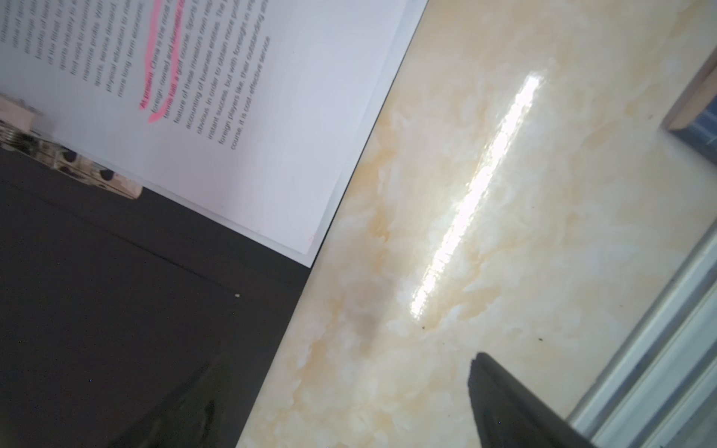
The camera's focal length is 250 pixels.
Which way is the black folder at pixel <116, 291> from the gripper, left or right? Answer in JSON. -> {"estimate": "left"}
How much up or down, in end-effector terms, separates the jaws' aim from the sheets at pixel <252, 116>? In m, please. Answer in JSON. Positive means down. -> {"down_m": -0.076}
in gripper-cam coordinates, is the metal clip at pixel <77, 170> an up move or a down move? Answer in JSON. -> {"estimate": "up"}
